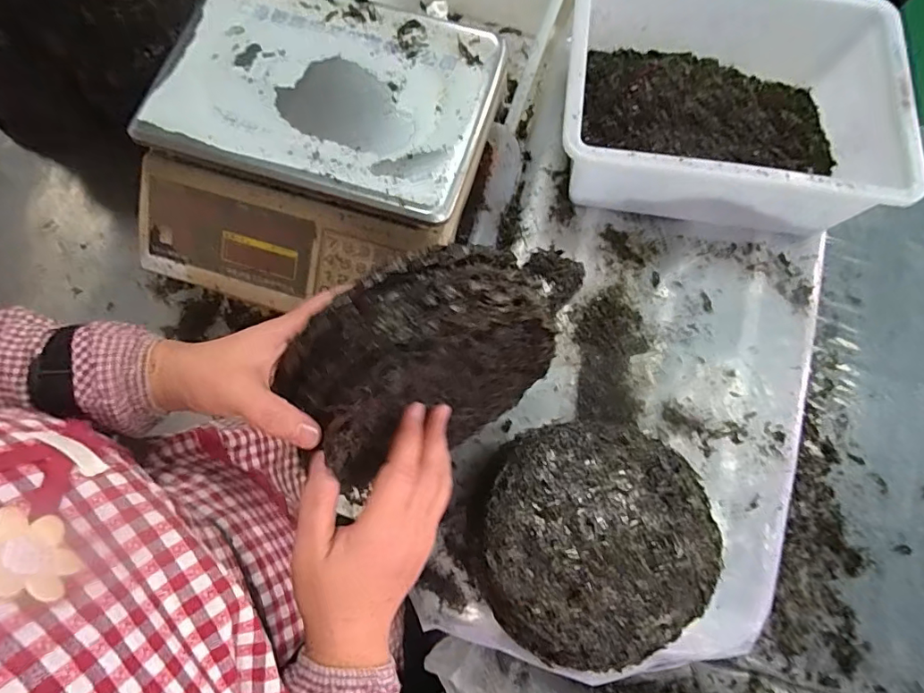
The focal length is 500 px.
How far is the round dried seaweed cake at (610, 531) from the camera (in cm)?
47.3
